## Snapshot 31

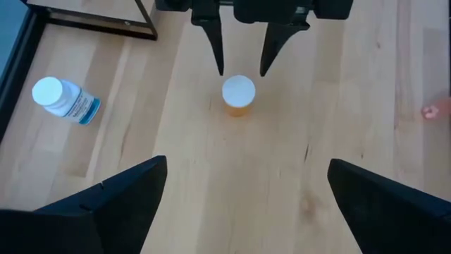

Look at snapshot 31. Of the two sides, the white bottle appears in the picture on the left.
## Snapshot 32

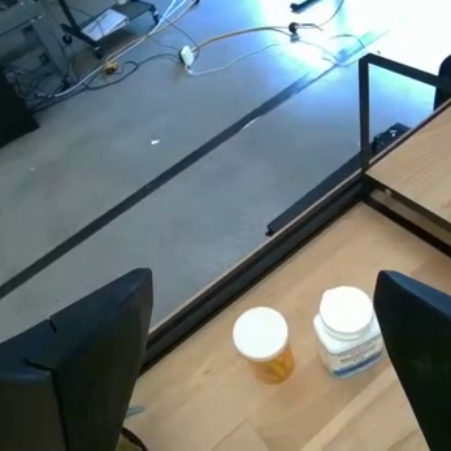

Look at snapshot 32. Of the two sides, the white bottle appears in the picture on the right.
